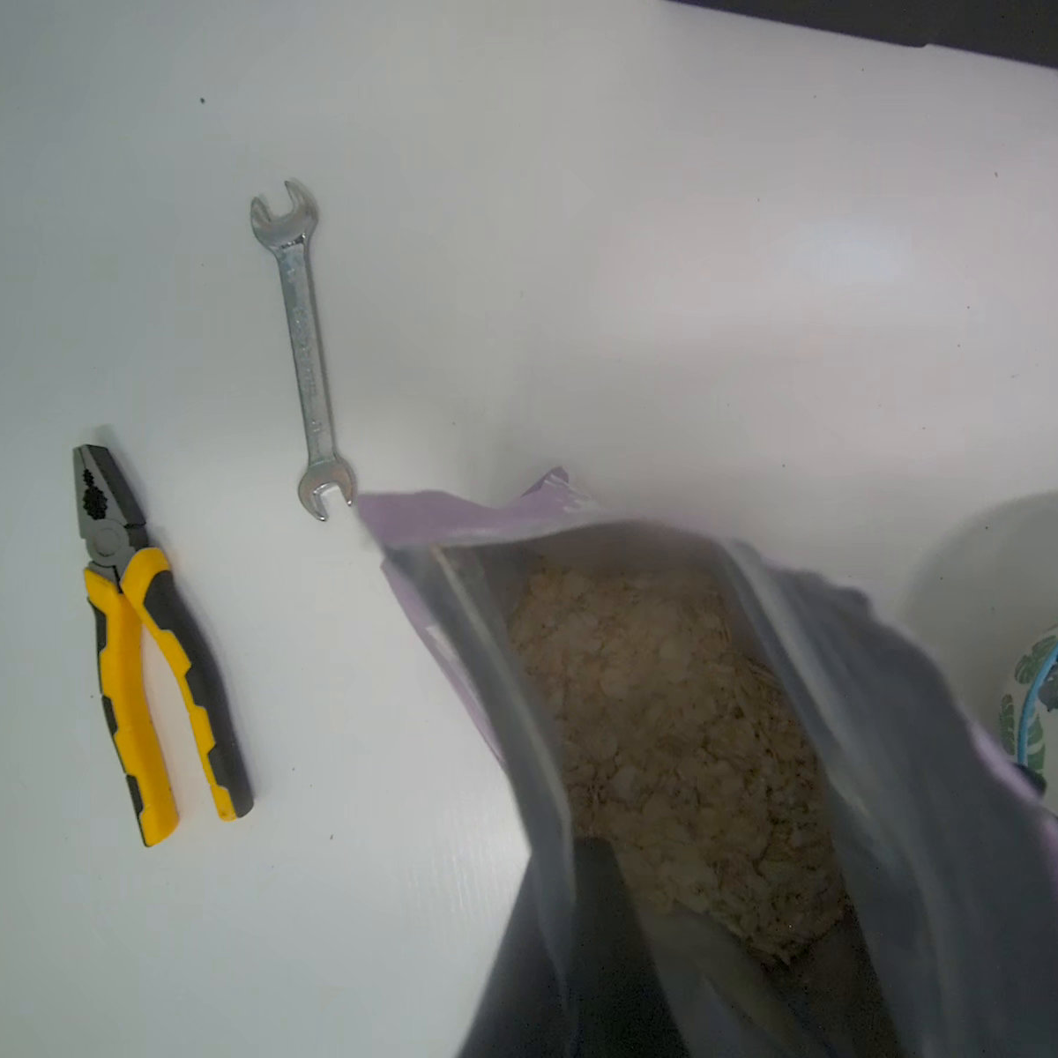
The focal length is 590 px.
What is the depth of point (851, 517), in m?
0.281
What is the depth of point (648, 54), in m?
0.284
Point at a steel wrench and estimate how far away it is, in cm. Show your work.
Location: (284, 233)
Endpoints: (282, 214), (328, 486)
Apparent span = sqrt((328 - 282)^2 + (486 - 214)^2) = 276 px
True span ≈ 12.3 cm
Depth = focal length * true span / apparent span = 590 * 12.3 / 276 = 26.3 cm
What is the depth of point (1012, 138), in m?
0.280
